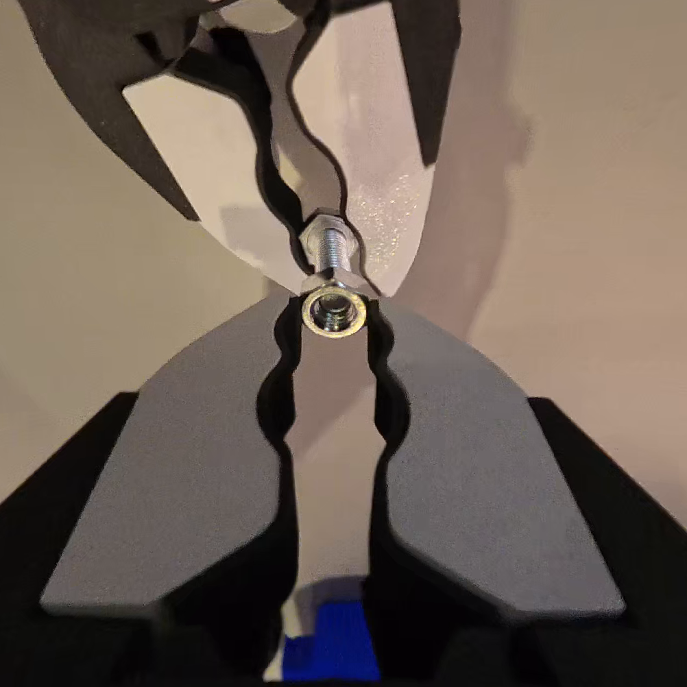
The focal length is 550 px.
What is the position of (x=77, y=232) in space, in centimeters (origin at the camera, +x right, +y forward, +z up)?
(-12.6, 25.9, 5.3)

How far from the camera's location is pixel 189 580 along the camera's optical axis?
0.064 m

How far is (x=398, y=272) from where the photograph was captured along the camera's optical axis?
0.577ft

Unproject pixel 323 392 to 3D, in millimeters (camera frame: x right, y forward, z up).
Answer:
(-11, 295, -26)

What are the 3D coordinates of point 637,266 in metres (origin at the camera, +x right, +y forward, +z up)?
(0.139, 0.262, 0.036)

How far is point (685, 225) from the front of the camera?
0.833 ft

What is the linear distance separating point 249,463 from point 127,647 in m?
0.028

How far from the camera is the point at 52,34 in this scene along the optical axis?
0.404 feet

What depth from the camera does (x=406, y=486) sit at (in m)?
0.077

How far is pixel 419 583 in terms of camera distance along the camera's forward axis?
68 millimetres

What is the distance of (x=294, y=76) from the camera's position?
0.417 ft

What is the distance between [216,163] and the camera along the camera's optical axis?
0.474 ft

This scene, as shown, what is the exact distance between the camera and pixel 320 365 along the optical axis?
0.288 metres
